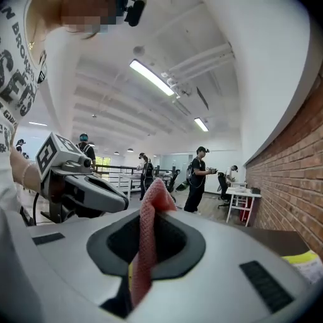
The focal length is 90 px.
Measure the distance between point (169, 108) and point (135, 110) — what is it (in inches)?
61.02

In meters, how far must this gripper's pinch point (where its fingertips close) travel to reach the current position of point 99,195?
0.065

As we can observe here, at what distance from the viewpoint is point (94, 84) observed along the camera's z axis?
1.967 metres

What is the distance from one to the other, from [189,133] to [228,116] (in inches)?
105.43

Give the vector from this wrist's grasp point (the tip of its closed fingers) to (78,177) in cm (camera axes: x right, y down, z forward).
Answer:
(-11.4, -2.3, 1.3)

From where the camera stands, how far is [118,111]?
3695 mm

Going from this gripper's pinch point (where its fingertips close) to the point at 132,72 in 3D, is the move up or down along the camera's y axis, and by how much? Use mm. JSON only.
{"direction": "up", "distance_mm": 2363}

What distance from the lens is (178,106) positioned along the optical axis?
8.595 ft

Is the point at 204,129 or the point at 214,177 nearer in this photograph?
the point at 204,129

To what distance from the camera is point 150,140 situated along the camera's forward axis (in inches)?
248.59

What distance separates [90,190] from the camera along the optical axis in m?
0.108

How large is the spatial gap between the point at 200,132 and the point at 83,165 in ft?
20.252

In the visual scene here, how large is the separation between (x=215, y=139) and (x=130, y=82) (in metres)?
4.978

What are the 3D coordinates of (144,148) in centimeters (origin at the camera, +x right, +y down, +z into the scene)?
(-116.0, -91.9, 624.2)

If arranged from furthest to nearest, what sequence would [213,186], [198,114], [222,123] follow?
[213,186] → [222,123] → [198,114]

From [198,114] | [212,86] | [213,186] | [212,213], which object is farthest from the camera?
[213,186]

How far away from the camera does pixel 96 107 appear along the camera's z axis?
122.37 inches

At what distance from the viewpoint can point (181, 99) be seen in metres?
2.345

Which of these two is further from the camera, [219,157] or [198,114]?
[219,157]

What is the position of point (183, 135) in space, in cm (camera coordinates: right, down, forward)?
(146.2, -163.8, 597.2)

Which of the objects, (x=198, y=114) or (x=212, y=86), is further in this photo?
(x=198, y=114)

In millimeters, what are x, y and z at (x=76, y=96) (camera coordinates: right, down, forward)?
(-3008, -2402, 2188)

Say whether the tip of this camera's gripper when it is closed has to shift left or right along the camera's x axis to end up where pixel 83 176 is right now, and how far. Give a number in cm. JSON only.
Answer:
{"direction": "left", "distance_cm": 11.7}

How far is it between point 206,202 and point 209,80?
4130 millimetres

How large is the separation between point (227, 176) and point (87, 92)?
631.2cm

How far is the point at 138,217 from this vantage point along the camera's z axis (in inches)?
3.08

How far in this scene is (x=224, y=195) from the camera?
289.5cm
